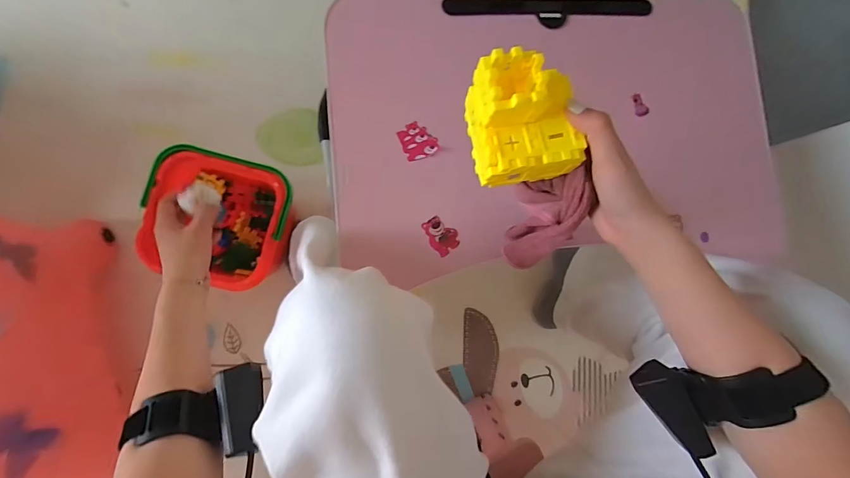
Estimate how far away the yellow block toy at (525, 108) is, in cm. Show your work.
Edges: (517, 46), (517, 184)
Physical size ≈ 10.1 cm
Size in pixels = 184 − 46 = 138 px
Focal length ≈ 370 px
Depth = focal length × physical size ÷ size in pixels = 370 × 10.1 ÷ 138 = 27.1 cm
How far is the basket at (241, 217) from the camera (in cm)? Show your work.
Edges: (140, 199), (290, 237)
Physical size ≈ 23.2 cm
Size in pixels = √((290 − 140)² + (237 − 199)²) = 155 px
Depth = focal length × physical size ÷ size in pixels = 370 × 23.2 ÷ 155 = 55.4 cm
